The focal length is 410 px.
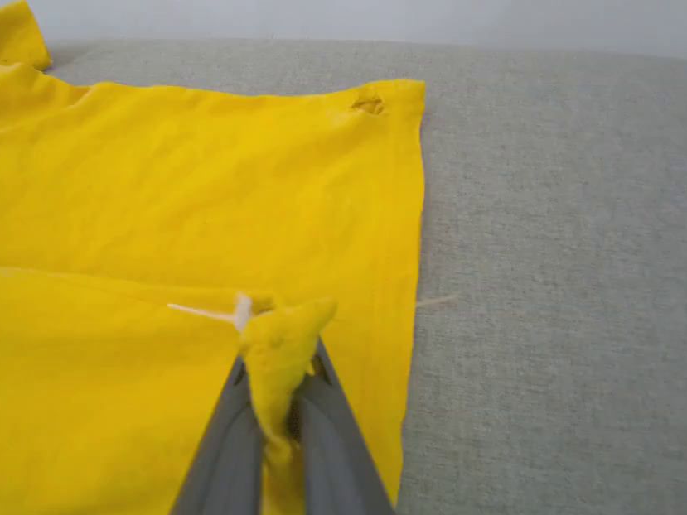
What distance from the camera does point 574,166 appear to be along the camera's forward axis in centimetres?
23.7

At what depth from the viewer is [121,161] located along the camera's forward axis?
0.215 metres

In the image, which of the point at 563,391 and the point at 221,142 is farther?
the point at 221,142

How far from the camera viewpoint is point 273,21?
42.8 cm

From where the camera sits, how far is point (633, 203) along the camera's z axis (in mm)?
224

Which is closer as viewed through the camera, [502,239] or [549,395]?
[549,395]

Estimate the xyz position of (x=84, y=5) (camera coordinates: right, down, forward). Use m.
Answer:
(-0.286, -0.283, 0.419)

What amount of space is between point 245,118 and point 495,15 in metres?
0.305

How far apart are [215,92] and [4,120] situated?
0.135 meters

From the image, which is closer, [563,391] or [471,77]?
[563,391]

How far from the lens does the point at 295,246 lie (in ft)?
0.622

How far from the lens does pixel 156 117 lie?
23.7cm

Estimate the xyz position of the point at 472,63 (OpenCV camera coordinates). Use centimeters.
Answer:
(8.8, -13.3, 29.8)

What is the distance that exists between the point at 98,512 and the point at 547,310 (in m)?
0.185

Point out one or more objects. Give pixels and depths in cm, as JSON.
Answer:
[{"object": "garment", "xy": [128, 180], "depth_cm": 20.8}]

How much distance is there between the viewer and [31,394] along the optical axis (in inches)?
5.16

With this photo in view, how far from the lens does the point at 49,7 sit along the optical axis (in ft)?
1.389
